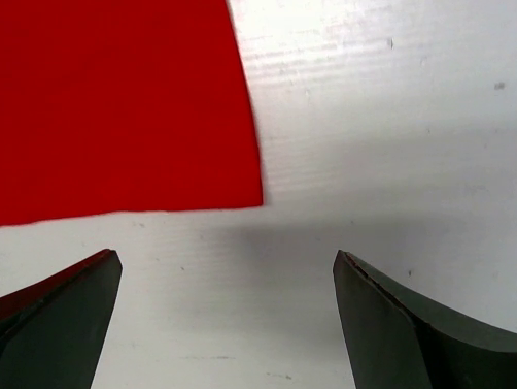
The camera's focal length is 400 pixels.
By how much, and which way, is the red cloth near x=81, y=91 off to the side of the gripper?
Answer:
84 mm left
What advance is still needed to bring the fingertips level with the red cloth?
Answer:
roughly 113 mm
